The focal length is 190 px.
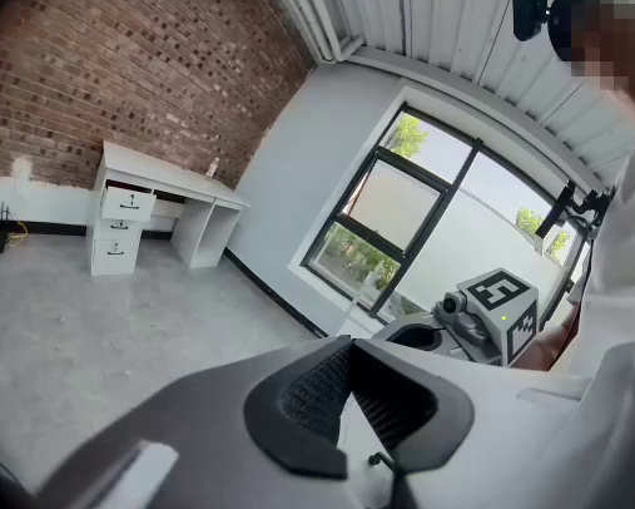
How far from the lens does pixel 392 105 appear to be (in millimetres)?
1586

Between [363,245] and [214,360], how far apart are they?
1720 millimetres

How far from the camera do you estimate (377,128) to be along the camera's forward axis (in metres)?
1.67

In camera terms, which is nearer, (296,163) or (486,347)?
(486,347)

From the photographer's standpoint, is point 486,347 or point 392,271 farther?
point 392,271

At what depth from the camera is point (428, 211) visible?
5.888 ft

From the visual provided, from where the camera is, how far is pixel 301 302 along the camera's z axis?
6.606 feet

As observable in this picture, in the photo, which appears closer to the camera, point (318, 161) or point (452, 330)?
point (452, 330)

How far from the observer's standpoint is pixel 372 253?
2.02m

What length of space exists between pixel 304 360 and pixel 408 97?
2616 mm

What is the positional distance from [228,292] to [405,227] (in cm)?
194.2

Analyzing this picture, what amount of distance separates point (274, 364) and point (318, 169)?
202.0cm

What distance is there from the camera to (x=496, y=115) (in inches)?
42.57

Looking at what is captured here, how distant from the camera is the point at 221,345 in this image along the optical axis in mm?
1244

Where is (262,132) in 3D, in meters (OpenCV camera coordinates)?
(-0.714, -1.466, 2.056)

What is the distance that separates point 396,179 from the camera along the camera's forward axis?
1915 mm

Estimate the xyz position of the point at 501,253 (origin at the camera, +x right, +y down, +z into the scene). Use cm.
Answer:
(198.8, 1.3, 147.8)
